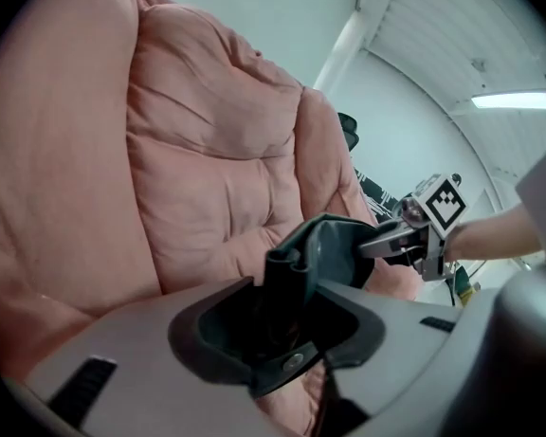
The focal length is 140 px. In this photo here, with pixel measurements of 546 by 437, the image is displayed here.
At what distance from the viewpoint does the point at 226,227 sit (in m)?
0.226

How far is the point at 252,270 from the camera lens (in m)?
0.265

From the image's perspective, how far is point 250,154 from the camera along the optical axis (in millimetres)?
252

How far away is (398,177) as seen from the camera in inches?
85.10

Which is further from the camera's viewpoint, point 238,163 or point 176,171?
point 238,163

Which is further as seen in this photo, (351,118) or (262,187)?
(351,118)

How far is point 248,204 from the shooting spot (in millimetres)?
261

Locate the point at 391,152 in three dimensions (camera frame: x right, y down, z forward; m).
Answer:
(2.173, -1.185, 1.993)

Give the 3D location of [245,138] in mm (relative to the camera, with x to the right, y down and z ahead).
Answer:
(-47, -132, 215)

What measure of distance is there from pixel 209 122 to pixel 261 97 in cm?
10.2

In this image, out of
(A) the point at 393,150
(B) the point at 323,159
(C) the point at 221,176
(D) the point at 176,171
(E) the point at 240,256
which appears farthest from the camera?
(A) the point at 393,150

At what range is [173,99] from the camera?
4.21 inches

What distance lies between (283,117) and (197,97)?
0.614 ft

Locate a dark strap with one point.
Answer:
(290, 276)

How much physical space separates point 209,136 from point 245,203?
4.92 inches

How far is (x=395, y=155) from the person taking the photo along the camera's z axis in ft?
6.560

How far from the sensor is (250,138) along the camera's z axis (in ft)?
0.732

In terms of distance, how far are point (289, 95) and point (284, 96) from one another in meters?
0.022
